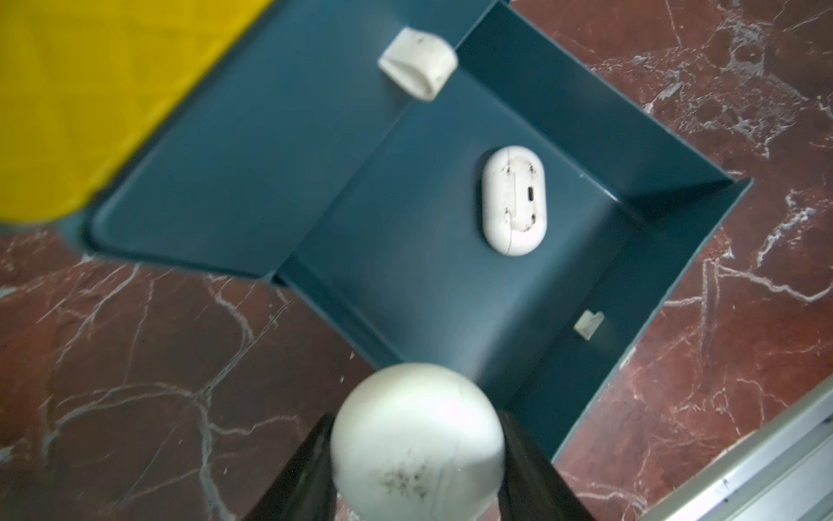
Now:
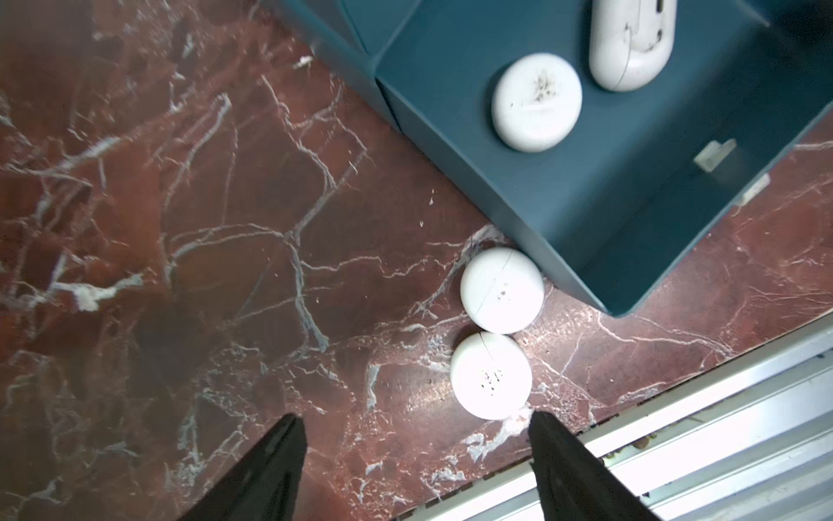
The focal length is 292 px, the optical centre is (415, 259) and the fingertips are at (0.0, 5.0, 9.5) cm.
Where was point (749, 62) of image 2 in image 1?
[609, 232]
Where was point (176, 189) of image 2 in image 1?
[73, 346]
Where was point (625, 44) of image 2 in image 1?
[507, 224]
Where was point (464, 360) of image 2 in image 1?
out of view
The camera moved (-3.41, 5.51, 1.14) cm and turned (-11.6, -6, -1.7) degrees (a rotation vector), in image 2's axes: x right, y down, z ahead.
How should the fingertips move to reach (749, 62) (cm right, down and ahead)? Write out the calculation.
Same point in image 1: (609, 232)
Lens distortion: small, but non-square pixels can throw off triangulation
Depth by eye ≈ 16.8 cm
Right of the camera ≈ 19.3 cm
Down from the camera ≈ -10.7 cm
Offset = (right, down, depth) - fingertips = (19.3, -10.7, 16.8) - (0.0, 5.0, 9.5) = (19.3, -15.7, 7.3) cm
Between the fingers? no
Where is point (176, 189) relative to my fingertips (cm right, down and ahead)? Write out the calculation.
Same point in image 1: (73, 346)
Lens distortion: small, but non-square pixels can throw off triangulation
Depth by eye ≈ 22.4 cm
Right of the camera ≈ -18.4 cm
Down from the camera ≈ -5.0 cm
Offset = (right, down, depth) - fingertips = (-18.4, -5.0, 22.4) - (0.0, 5.0, 9.5) = (-18.4, -10.0, 12.9) cm
Between the fingers? no
